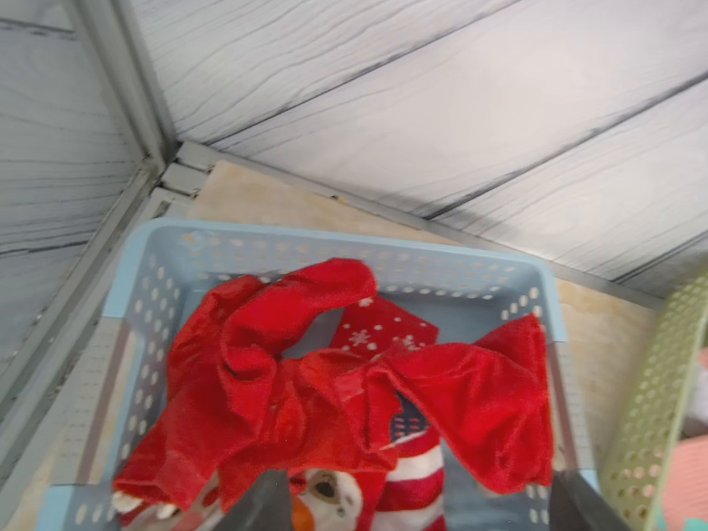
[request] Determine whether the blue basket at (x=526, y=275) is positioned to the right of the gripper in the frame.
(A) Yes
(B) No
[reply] (A) Yes
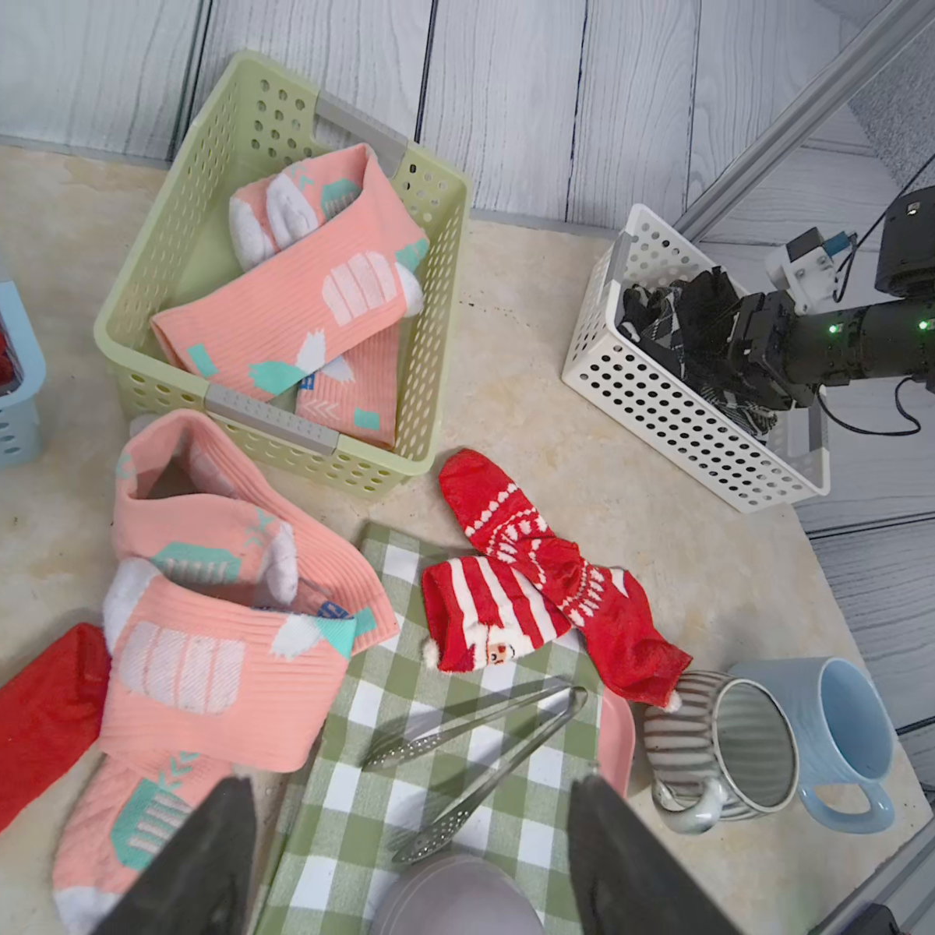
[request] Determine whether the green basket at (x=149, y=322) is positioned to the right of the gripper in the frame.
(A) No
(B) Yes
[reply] (A) No
